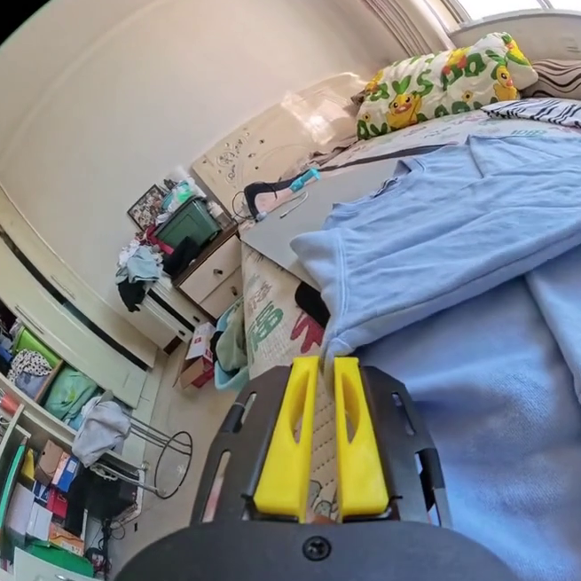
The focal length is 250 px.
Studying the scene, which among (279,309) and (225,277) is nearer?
(279,309)

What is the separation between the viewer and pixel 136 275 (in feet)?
4.795

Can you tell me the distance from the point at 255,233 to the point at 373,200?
2.087 ft

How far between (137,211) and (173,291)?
85.2 centimetres

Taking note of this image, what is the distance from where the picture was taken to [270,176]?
185.4 centimetres

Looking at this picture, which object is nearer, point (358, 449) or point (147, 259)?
point (358, 449)

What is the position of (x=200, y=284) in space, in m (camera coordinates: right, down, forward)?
(-0.584, -0.057, 1.583)

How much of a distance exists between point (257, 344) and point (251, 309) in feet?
0.461

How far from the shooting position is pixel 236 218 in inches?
70.56

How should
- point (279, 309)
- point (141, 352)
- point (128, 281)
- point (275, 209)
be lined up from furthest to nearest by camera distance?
point (141, 352) → point (128, 281) → point (275, 209) → point (279, 309)

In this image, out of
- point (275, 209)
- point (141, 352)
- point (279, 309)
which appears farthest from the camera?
point (141, 352)

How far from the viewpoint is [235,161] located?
1824 mm

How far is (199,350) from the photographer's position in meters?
1.344

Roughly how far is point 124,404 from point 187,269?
110.2cm

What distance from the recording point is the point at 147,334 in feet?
7.250

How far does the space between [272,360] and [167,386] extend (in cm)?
195.1

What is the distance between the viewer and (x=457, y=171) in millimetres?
317

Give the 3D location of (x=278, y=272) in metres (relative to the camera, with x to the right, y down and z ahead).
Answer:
(-0.022, -0.033, 0.468)

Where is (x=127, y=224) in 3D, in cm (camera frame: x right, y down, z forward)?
(-137.3, -61.7, 188.0)

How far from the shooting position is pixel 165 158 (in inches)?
69.25

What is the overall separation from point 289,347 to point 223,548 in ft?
0.746

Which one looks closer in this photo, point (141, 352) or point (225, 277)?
point (225, 277)

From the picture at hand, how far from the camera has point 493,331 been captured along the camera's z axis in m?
0.112
